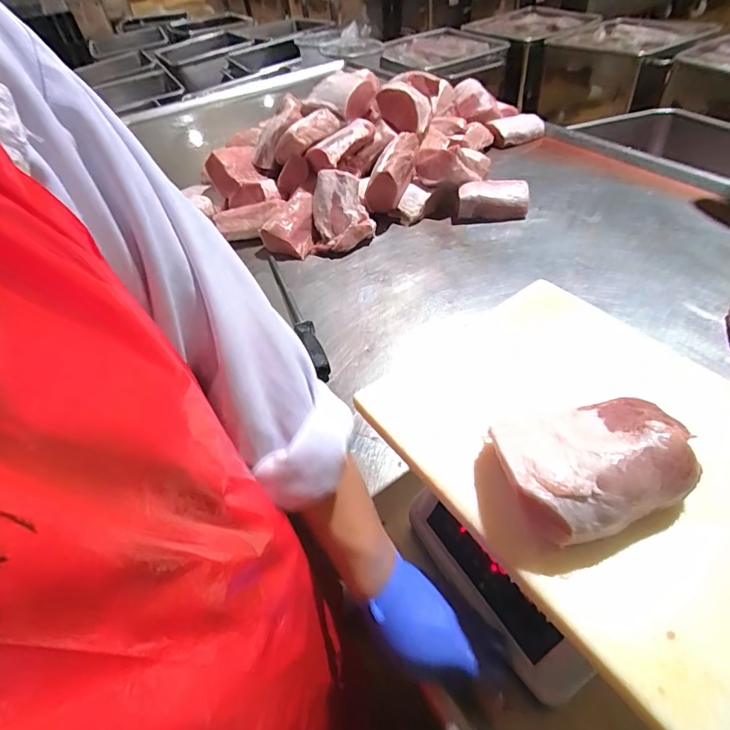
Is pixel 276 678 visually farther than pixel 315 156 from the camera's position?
No

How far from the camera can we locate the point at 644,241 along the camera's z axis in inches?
37.71

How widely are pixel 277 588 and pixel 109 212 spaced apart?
23.9cm

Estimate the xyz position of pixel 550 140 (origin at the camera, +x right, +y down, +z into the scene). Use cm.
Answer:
(59.3, -71.8, 143.4)

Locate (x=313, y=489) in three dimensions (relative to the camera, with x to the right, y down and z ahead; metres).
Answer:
(-0.040, 0.095, 0.343)

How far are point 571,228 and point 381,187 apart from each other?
447mm

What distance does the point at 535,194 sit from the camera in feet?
3.70

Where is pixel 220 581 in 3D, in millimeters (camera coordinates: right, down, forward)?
(-73, 109, 226)

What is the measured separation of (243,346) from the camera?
1.040 feet

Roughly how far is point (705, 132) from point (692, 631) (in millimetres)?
2358

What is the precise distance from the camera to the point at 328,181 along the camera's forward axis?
0.98m

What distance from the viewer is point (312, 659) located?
1.100ft

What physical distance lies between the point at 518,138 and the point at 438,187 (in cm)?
53.3

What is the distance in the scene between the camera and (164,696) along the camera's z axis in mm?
193

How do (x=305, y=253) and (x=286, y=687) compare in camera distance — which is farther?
(x=305, y=253)

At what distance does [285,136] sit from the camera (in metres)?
1.02

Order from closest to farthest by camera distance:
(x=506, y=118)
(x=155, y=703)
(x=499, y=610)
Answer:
(x=155, y=703) < (x=499, y=610) < (x=506, y=118)

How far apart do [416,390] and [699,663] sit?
47.6cm

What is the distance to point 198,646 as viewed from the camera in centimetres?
21.1

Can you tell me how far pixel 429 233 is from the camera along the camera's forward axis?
3.446 ft

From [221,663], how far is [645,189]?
4.470 feet

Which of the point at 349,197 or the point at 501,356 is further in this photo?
the point at 349,197

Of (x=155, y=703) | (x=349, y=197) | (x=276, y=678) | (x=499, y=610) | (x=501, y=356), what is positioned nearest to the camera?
(x=155, y=703)
